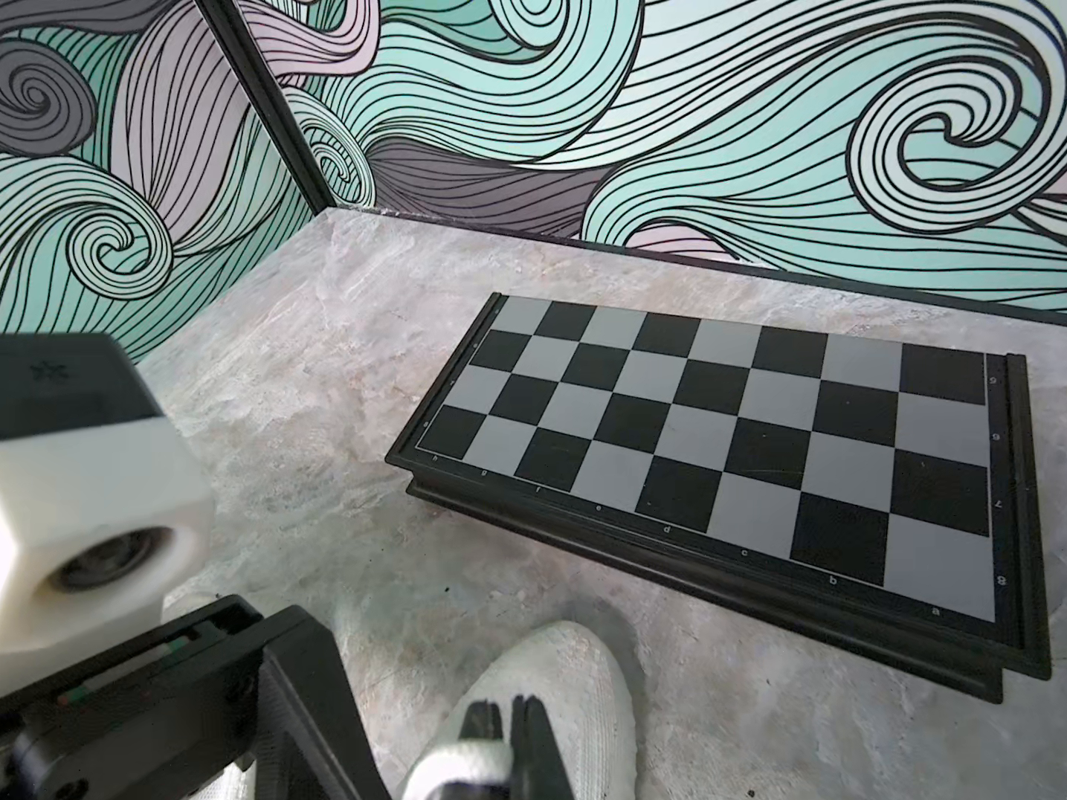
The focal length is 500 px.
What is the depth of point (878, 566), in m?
0.215
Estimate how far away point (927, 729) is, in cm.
20.7
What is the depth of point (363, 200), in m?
0.708
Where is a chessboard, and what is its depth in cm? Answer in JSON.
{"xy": [804, 475], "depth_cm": 24.7}
